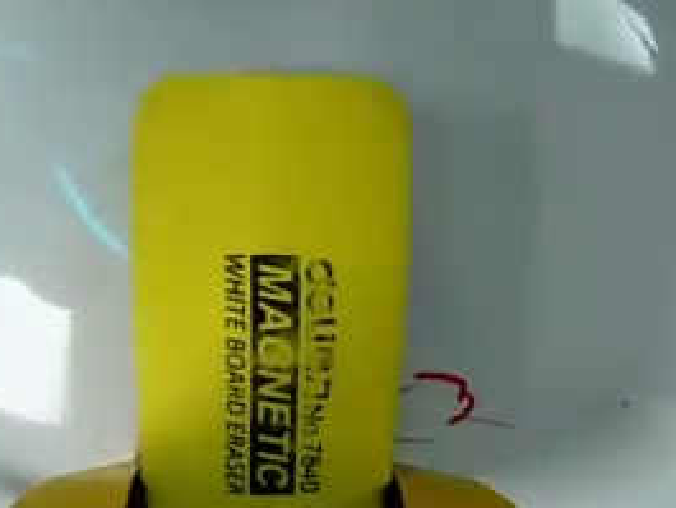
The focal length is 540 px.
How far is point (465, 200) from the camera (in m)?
0.120
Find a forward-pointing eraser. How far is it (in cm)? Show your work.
Location: (274, 305)
Edge pixels: (136, 344), (406, 344)
Size in the image = 406 - 136 = 270 px
Actual size ≈ 4.5 cm
Distance = focal length · actual size / size in the image = 540 · 4.5 / 270 = 9.0 cm
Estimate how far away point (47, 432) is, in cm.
11.9
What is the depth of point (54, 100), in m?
0.120
